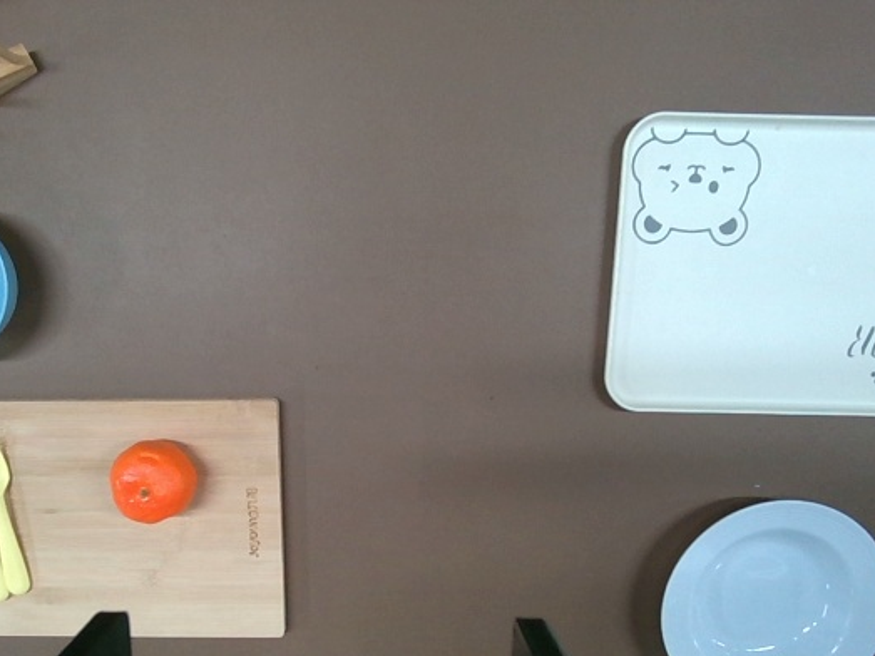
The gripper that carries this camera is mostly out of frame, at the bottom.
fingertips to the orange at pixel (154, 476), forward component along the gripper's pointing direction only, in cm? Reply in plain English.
Around 39.6 cm forward.

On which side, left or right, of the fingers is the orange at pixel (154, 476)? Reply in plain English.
Left!

